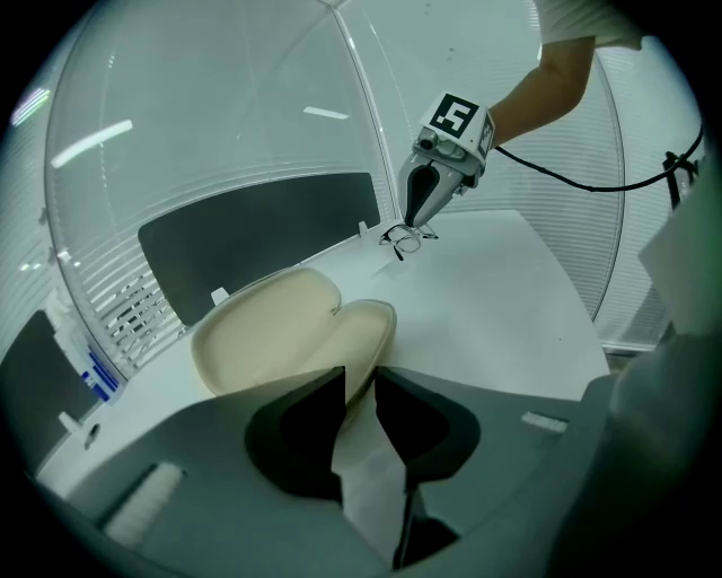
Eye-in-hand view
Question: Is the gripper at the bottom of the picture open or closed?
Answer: It is partly open, with a narrow gap between its jaw tips.

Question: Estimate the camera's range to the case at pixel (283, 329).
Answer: 15.9cm

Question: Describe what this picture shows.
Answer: A wide-angle view over a white table shows an open cream case in front of the near gripper, while a person's arm reaches in with another gripper at a pair of glasses.

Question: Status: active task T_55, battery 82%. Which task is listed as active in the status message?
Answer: Task T_55

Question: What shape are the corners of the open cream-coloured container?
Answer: Its corners are rounded.

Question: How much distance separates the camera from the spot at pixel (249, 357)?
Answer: 13.6cm

